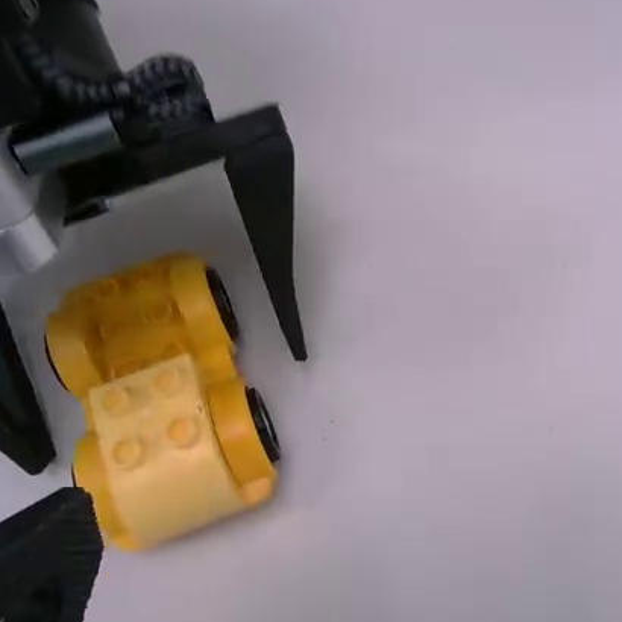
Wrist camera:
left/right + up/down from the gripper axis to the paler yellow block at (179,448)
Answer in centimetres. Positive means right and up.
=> (-5.9, -4.2)
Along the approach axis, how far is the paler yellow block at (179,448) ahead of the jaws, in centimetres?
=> 6.7
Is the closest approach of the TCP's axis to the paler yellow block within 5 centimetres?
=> nope
